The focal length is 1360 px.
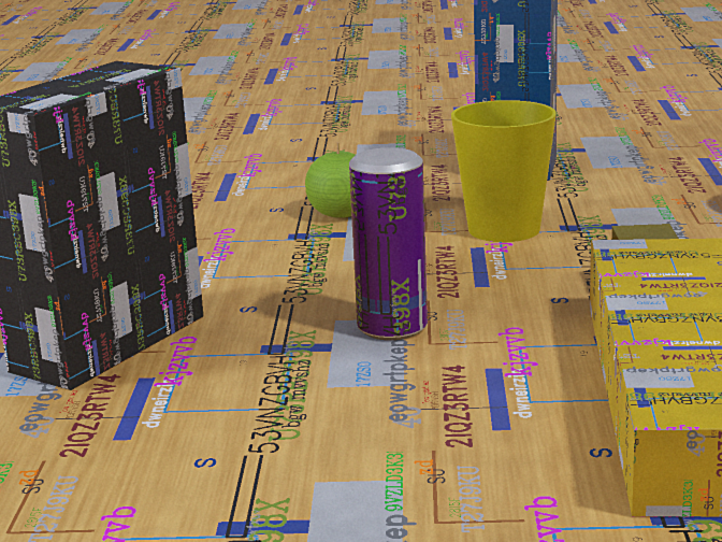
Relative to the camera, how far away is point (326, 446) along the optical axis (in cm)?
85.3

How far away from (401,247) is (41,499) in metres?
0.31

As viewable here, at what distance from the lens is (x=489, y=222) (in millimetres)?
1179

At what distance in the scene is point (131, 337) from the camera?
98.9 cm

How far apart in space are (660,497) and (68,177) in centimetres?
43.6

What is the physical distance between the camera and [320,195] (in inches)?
48.68

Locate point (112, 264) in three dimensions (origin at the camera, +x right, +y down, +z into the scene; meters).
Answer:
(-0.175, -0.005, 0.959)

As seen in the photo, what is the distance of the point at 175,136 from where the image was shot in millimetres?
994

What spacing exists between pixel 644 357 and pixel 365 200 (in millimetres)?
241

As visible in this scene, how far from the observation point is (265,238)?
1222 mm

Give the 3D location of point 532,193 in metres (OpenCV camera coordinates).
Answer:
(0.148, -0.067, 1.169)

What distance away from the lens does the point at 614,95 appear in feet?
5.41

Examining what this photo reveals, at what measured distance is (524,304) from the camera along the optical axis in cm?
105.1

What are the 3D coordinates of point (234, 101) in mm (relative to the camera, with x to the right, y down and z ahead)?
(-158, -212, 1701)

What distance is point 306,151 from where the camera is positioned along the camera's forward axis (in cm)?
147.9

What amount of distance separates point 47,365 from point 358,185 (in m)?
0.25
